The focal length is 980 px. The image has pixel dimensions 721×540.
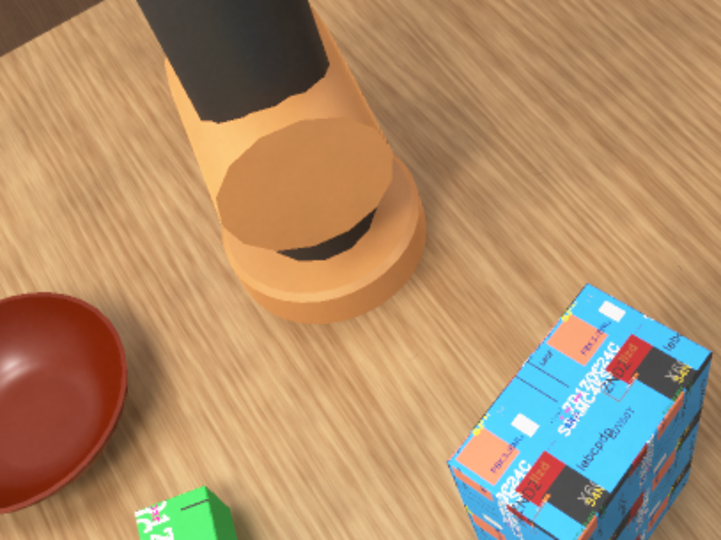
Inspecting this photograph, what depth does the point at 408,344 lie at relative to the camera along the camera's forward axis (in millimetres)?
598

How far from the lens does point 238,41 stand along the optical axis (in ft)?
1.499

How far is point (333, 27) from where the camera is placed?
0.759 meters

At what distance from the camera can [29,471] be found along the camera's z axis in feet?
1.986

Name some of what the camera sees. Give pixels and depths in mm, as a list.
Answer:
- box (583,454): 375 mm
- bowl (9,404): 635 mm

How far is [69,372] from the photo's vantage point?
637 mm

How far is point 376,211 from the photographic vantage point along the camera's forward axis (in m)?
0.614

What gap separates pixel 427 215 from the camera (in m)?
0.647

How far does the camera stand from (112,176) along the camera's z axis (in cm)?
72.6
